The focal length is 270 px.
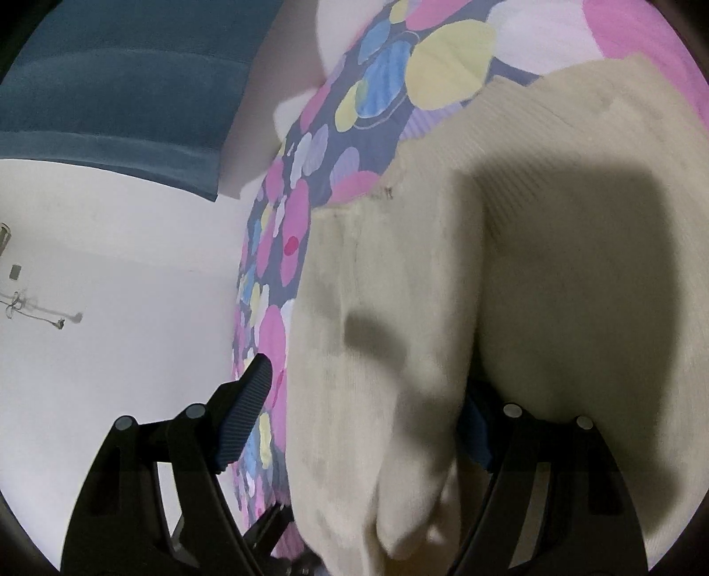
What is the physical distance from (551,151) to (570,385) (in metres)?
0.09

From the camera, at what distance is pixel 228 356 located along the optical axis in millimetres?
1090

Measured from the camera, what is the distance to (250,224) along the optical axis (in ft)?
2.60

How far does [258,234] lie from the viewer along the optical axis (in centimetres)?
69.6

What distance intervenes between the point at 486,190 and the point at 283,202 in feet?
1.48

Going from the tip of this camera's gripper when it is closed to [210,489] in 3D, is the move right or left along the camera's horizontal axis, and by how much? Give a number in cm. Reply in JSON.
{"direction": "left", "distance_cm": 3.3}

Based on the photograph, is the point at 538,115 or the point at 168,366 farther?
the point at 168,366

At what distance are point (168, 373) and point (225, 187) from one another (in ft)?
2.71

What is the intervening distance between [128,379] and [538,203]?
1.37 m

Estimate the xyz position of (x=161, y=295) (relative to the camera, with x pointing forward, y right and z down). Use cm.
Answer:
(100.3, -86.9, 4.6)

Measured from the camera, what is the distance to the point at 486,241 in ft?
0.37

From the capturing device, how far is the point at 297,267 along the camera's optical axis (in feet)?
1.23

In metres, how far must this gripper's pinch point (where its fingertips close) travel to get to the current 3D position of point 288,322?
0.25

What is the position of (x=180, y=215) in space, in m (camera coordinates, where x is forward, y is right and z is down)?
(0.785, -0.607, -0.243)

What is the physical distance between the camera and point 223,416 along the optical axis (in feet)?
0.23

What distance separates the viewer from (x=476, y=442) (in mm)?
67

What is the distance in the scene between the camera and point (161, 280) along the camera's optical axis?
1.02 meters

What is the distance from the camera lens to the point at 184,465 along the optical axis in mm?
46

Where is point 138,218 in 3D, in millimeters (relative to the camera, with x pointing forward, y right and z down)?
(754, -803, -248)

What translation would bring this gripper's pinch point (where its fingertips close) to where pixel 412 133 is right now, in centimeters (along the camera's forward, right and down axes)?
(5.6, 4.4, -15.4)

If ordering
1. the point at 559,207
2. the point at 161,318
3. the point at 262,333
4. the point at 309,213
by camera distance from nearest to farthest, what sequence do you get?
the point at 559,207
the point at 309,213
the point at 262,333
the point at 161,318

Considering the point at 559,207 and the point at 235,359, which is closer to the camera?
the point at 559,207

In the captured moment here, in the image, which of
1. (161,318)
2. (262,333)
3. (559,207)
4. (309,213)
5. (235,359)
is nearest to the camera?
(559,207)

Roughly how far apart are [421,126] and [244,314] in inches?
26.37

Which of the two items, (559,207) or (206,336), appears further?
(206,336)

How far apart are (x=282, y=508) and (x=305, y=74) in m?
0.72

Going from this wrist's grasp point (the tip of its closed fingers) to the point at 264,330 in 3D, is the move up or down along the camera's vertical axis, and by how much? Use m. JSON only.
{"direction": "down", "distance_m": 0.046}
